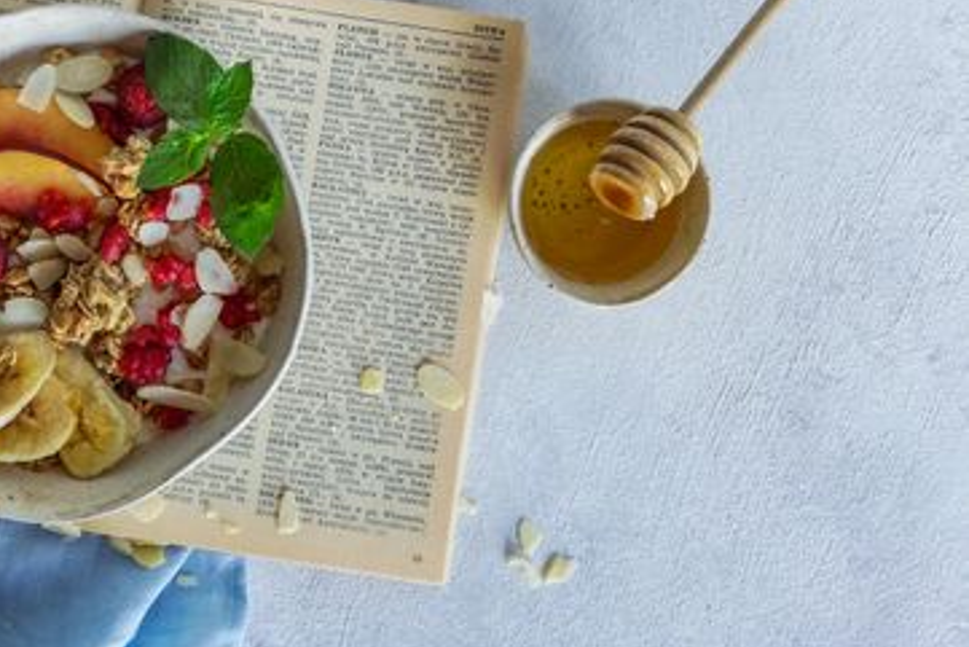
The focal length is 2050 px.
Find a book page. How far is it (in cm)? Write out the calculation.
Position in the image: (377, 267)
Edge pixels: (344, 567), (377, 4)
Apparent size = sqrt((377 - 344)**2 + (567 - 4)**2) = 564 px
True size ~ 19.3 cm
Distance = focal length * true size / apparent size = 2050 * 19.3 / 564 = 70.2 cm
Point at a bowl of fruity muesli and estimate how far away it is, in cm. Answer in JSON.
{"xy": [55, 264], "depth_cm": 64.9}
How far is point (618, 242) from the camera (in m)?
0.700
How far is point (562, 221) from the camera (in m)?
0.700
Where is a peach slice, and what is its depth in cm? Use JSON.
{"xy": [14, 181], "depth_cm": 64.2}
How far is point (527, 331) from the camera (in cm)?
71.7
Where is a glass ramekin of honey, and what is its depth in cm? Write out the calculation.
Position in the image: (589, 224)
Edge pixels: (530, 140), (661, 285)
Apparent size = sqrt((661 - 530)**2 + (285 - 140)**2) = 195 px
True size ~ 6.7 cm
Distance = focal length * true size / apparent size = 2050 * 6.7 / 195 = 70.4 cm
